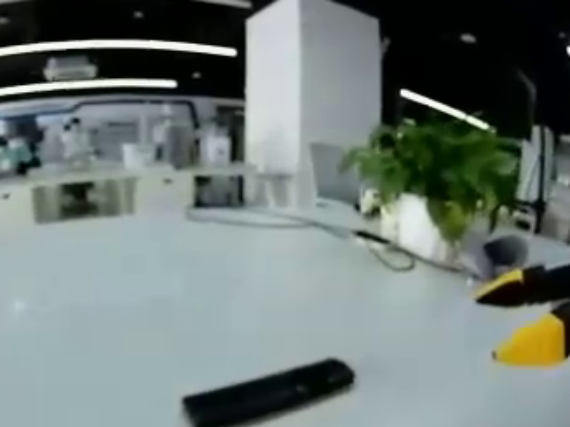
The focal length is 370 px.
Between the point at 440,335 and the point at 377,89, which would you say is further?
the point at 377,89

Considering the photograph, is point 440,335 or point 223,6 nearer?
point 440,335

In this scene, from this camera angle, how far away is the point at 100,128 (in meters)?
4.18

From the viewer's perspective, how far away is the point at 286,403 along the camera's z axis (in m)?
0.26

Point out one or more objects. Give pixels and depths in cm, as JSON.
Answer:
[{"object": "remote", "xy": [269, 394], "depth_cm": 26.6}]

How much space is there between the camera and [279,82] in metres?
3.83

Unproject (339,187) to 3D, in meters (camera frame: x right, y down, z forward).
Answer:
(0.347, -0.170, 2.355)

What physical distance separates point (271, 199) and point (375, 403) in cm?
369.9

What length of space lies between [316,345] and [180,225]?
623 mm

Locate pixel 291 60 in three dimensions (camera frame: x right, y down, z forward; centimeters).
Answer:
(13.8, -158.1, 361.9)

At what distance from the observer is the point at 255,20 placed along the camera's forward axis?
158.72 inches

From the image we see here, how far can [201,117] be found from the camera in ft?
16.88

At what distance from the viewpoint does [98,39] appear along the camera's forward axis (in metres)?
4.01

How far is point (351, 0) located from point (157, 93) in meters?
2.98

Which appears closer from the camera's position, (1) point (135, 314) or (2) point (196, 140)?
(1) point (135, 314)

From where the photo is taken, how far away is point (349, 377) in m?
0.30

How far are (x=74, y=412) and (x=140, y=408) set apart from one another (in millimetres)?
53

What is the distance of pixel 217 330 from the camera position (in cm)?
38.4
